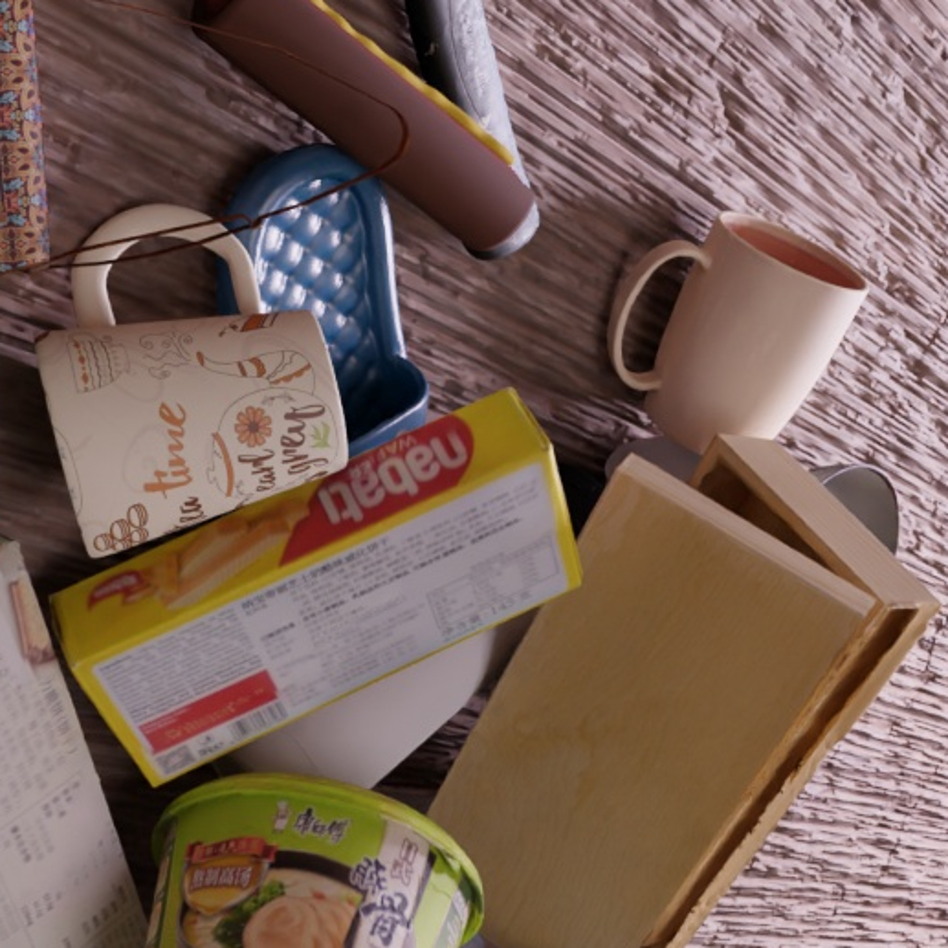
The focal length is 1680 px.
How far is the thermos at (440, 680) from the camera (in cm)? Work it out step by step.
Edge pixels: (245, 770), (589, 474)
Actual size across the line of sight ≈ 21.4 cm
Size in the image = √((589 - 245)² + (770 - 474)²) = 454 px
Distance = focal length × actual size / size in the image = 1680 × 21.4 / 454 = 79.2 cm
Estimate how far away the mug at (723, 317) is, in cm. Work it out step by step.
Edge pixels: (778, 223), (659, 436)
Actual size across the line of sight ≈ 11.9 cm
Size in the image = √((778 - 659)² + (436 - 223)²) = 244 px
Distance = focal length × actual size / size in the image = 1680 × 11.9 / 244 = 81.9 cm
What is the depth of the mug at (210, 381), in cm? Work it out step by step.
Edge pixels: (126, 209), (228, 512)
Actual size across the line of sight ≈ 11.5 cm
Size in the image = √((228 - 126)² + (512 - 209)²) = 320 px
Distance = focal length × actual size / size in the image = 1680 × 11.5 / 320 = 60.4 cm
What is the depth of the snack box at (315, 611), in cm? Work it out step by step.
Edge pixels: (87, 695), (560, 477)
Actual size across the line of sight ≈ 20.8 cm
Size in the image = √((560 - 87)² + (695 - 477)²) = 521 px
Distance = focal length × actual size / size in the image = 1680 × 20.8 / 521 = 67.1 cm
